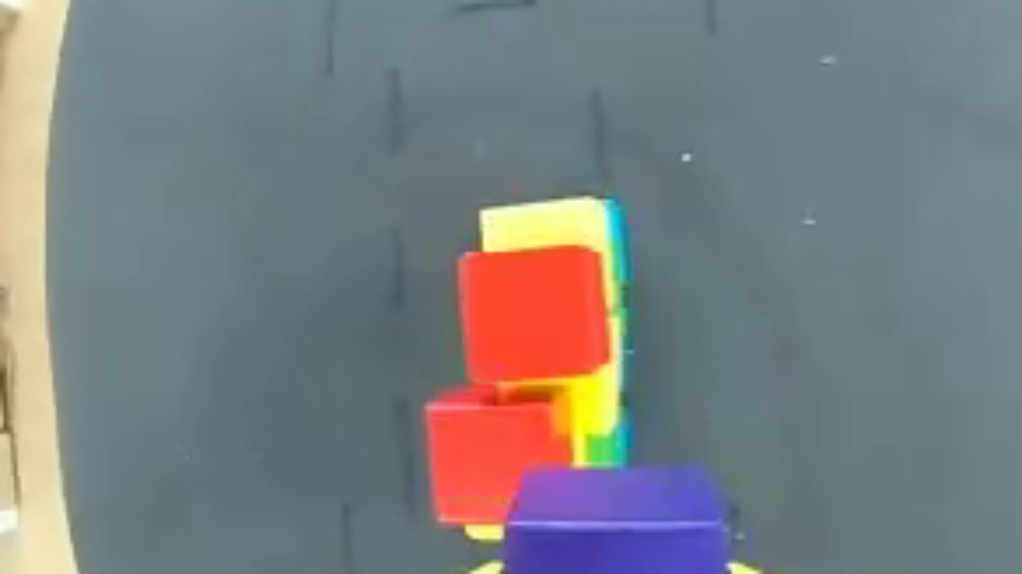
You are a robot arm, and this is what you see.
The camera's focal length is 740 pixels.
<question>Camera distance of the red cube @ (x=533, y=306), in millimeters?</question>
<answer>Looks like 166 mm.</answer>
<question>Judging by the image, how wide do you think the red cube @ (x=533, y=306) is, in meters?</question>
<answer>Close to 0.03 m.</answer>
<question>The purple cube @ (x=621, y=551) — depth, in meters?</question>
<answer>The camera is 0.10 m from the purple cube @ (x=621, y=551).</answer>
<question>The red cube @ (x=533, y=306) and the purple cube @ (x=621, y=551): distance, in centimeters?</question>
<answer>Close to 8 cm.</answer>
